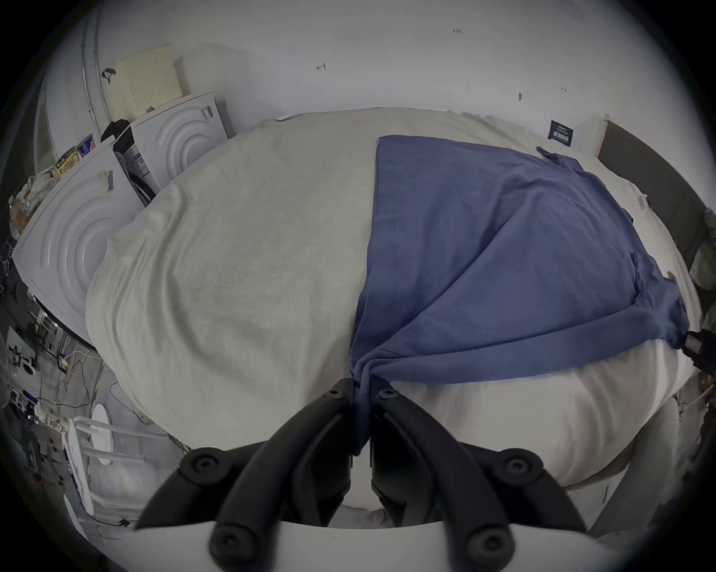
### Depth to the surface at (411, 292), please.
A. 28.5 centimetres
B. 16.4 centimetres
B.

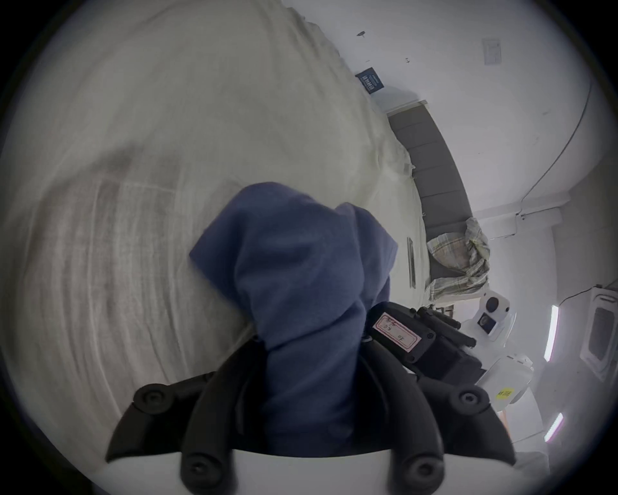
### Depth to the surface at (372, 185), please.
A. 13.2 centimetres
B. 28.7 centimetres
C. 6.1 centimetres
B.

